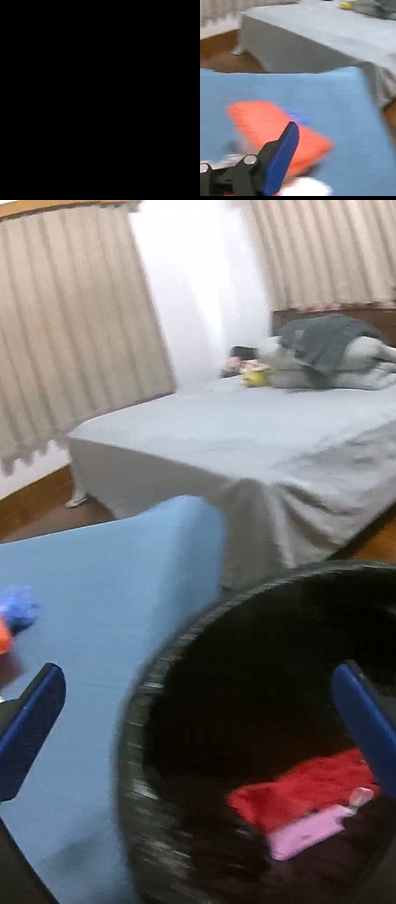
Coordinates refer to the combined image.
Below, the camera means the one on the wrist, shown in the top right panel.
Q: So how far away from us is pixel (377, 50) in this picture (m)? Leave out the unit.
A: 0.78
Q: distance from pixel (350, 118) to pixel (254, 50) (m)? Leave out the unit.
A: 1.61
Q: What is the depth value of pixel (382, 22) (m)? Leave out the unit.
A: 1.36
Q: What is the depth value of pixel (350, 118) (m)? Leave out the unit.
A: 0.35
